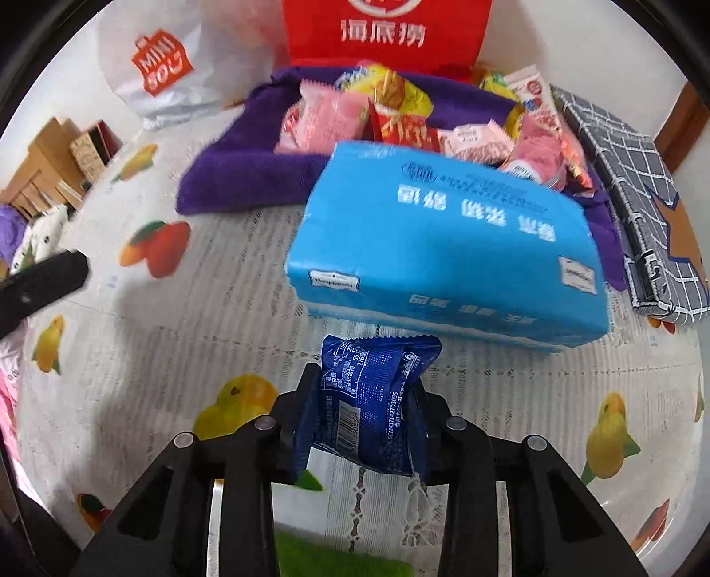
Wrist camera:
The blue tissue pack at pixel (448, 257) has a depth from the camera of 99 mm.
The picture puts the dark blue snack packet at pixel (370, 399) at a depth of 95 mm.
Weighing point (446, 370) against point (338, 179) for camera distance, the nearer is point (338, 179).
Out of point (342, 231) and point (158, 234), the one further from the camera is point (158, 234).
